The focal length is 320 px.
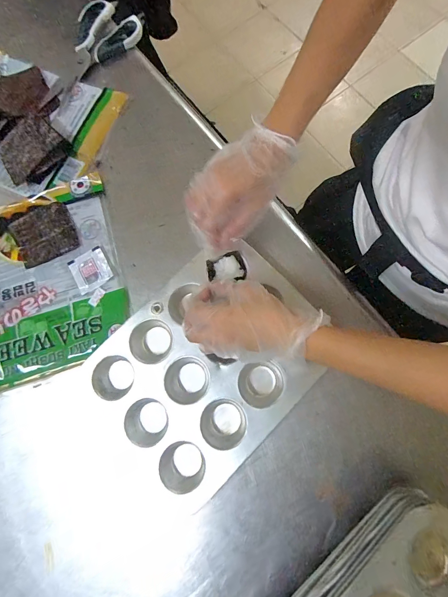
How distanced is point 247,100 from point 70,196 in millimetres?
1266

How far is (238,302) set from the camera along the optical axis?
308 millimetres

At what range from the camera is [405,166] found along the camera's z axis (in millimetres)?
291

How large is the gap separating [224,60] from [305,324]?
1795 mm

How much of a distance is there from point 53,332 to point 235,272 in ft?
0.733

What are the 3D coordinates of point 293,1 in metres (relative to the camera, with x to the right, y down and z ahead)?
(0.367, -1.582, 1.481)

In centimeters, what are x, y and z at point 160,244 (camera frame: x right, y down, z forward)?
(-7.7, -7.2, 40.1)

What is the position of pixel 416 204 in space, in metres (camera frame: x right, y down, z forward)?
(0.179, -0.089, 0.275)

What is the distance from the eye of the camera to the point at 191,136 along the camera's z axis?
419 mm

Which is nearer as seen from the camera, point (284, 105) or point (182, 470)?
point (284, 105)

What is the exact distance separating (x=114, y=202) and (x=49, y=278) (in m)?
0.121

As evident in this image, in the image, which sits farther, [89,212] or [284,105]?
[89,212]

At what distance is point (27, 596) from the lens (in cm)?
36.3

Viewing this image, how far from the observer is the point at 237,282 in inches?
13.06

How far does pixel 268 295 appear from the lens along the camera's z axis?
1.002 ft

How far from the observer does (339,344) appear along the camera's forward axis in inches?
10.67

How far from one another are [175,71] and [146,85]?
1345 millimetres

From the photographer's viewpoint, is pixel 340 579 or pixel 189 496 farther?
pixel 189 496

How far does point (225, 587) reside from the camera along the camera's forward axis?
1.144ft

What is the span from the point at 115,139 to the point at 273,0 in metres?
1.760

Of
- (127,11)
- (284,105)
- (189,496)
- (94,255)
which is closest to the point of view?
(284,105)

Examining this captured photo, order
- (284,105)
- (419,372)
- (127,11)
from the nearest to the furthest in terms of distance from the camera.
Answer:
(419,372) < (284,105) < (127,11)

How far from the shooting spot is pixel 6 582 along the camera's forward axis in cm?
36.5
